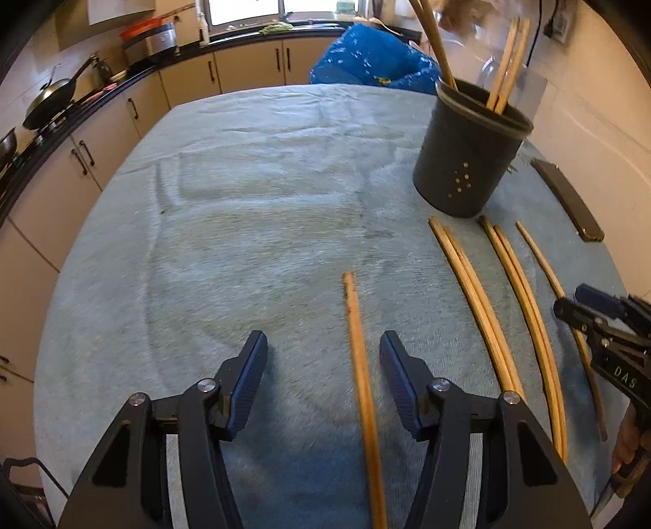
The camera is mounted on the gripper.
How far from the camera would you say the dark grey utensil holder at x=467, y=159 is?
That's 144 millimeters.
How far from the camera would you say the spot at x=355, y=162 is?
That's 221 millimeters.
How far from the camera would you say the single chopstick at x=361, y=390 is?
That's 118 millimeters.
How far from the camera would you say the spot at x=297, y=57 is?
That's 918 millimeters.
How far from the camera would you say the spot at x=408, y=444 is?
That's 103 millimeters.
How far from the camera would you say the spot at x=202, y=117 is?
That's 295 millimeters.
